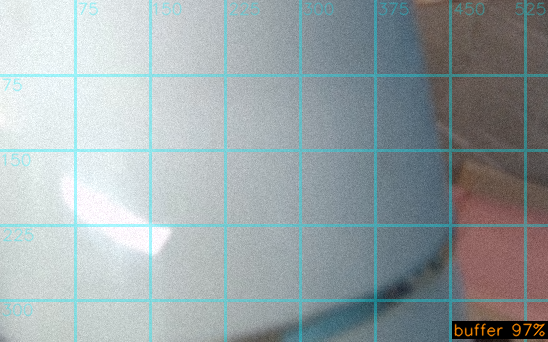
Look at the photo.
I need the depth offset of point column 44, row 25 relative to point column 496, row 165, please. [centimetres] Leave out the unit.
-32.6

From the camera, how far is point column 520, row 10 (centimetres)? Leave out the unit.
41.7

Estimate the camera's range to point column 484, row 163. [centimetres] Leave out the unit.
37.3

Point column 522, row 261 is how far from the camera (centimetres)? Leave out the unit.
27.2

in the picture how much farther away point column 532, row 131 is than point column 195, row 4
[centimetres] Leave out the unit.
32.5

